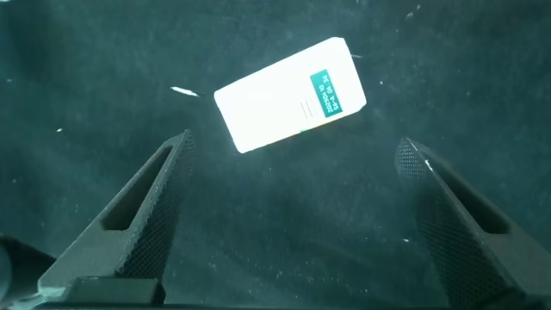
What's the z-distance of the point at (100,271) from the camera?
0.07 m.
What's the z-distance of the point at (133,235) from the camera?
0.08 m.
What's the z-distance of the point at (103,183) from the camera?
0.26 m.
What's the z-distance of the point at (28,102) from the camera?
0.25 m.
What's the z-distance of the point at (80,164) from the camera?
0.26 m.
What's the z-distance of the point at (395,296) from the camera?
0.22 m.
